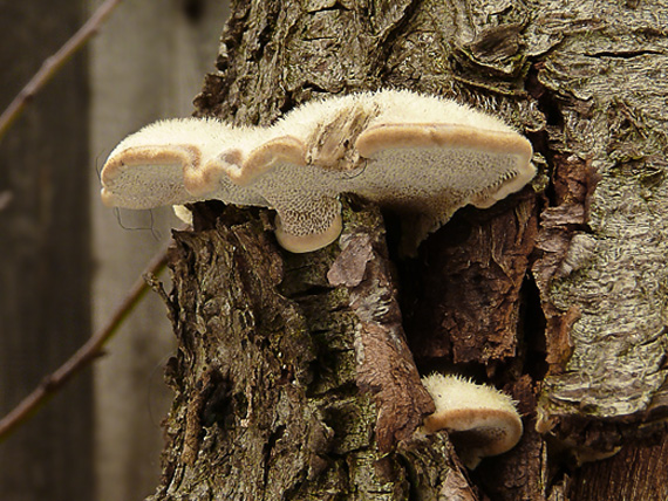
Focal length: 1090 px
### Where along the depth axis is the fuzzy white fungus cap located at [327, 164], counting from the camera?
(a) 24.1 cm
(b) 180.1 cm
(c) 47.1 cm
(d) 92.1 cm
a

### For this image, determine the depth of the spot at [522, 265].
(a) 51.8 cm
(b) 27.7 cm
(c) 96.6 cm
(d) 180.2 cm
b

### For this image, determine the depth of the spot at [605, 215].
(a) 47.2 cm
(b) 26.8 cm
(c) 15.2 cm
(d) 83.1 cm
b

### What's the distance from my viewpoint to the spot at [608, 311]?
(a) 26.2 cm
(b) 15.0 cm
a

